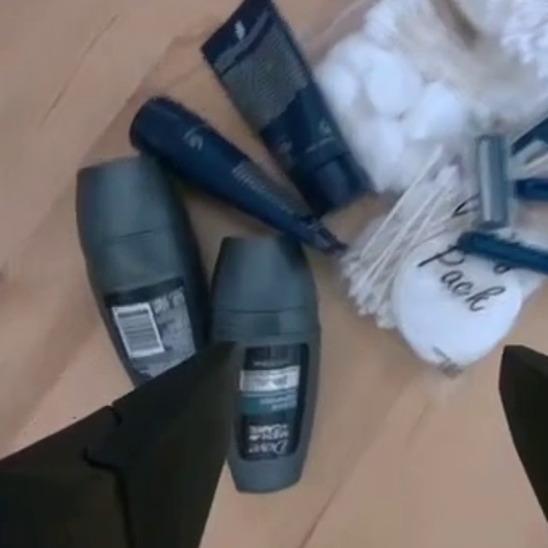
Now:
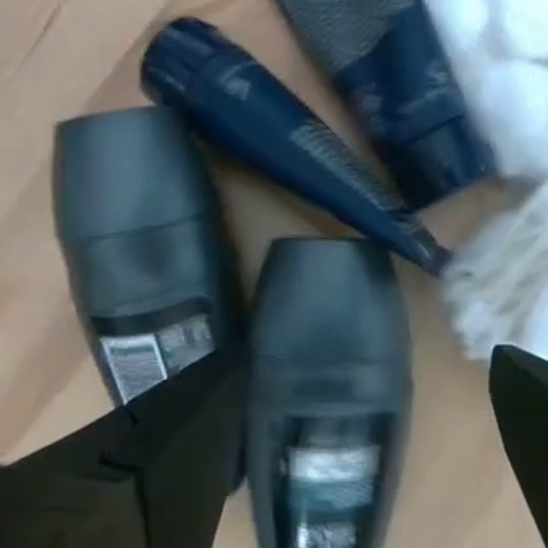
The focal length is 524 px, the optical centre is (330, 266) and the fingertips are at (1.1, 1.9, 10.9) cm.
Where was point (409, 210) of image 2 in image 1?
[315, 216]
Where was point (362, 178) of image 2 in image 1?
[281, 198]
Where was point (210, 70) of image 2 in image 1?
[178, 131]
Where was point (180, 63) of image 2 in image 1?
[157, 127]
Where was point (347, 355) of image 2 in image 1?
[276, 306]
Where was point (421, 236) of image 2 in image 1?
[322, 233]
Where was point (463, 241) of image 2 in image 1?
[353, 237]
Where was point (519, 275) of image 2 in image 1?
[388, 256]
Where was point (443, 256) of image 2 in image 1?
[339, 248]
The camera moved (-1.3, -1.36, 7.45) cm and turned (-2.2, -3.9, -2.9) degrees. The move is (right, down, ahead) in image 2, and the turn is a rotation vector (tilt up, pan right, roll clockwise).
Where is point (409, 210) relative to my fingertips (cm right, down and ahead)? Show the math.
Match in image 1: (315, 216)
Lens distortion: small
With the camera's turn undone = (315, 216) rotated by (2.2, 3.9, 2.9) degrees = (354, 196)
Parallax in x = 354 - 409 = -55 px
Pixels from centre = 354 - 330 = 24 px
Depth = (focal length · move right - pixels from centre · move ahead) / parallax = (524 · (-1.3) - 24 · 7.45) / (-55) = (-681.2 - 178.8) / (-55) = -860 / (-55) = 15.6 cm
Right of the camera = (x - centre x) · depth / focal length = (409 - 330) · 15.6 / 524 = 2.4 cm
Down from the camera = (y - centre y) · depth / focal length = (210 - 266) · 15.6 / 524 = -1.7 cm
From the fingertips = (right, down, depth) - fingertips = (2.4, -1.7, 15.6) - (1.1, 1.9, 10.9) = (1.3, -3.6, 4.7) cm
Between the fingers? no
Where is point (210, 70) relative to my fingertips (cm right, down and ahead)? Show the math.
Match in image 1: (178, 131)
Lens distortion: small
With the camera's turn undone = (178, 131) rotated by (2.2, 3.9, 2.9) degrees = (222, 105)
Parallax in y = 105 - 70 = 35 px
Pixels from centre = 105 - 266 = -161 px
Depth = (focal length · move down - pixels from centre · move ahead) / parallax = (524 · (-1.36) - (-161) · 7.45) / 35 = (-712.64 - (-1199.45)) / 35 = 486.81 / 35 = 13.9 cm
Right of the camera = (x - centre x) · depth / focal length = (210 - 330) · 13.9 / 524 = -3.2 cm
Down from the camera = (y - centre y) · depth / focal length = (70 - 266) · 13.9 / 524 = -5.2 cm
From the fingertips = (right, down, depth) - fingertips = (-3.2, -5.2, 13.9) - (1.1, 1.9, 10.9) = (-4.3, -7.1, 3.0) cm
Between the fingers? no
